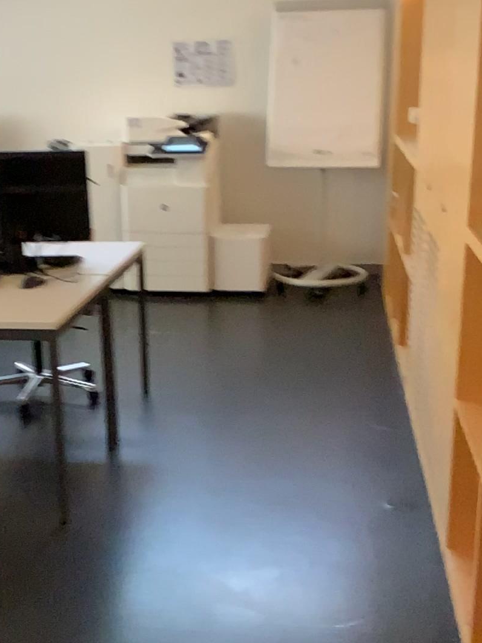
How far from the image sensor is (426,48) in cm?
286

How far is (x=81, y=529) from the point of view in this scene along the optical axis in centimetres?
322

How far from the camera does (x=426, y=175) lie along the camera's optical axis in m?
2.97

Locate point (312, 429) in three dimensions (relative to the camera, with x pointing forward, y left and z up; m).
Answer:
(4.15, -0.30, -0.46)

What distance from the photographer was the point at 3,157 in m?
3.83

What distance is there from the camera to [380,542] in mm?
3185

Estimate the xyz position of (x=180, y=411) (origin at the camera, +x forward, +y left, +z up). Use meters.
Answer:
(4.28, 0.27, -0.40)

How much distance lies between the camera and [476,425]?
248 cm

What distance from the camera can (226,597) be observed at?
284 centimetres

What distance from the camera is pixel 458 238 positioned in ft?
8.85

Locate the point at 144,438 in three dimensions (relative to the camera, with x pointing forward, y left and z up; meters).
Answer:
(3.96, 0.40, -0.48)

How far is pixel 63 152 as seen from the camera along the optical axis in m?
3.95
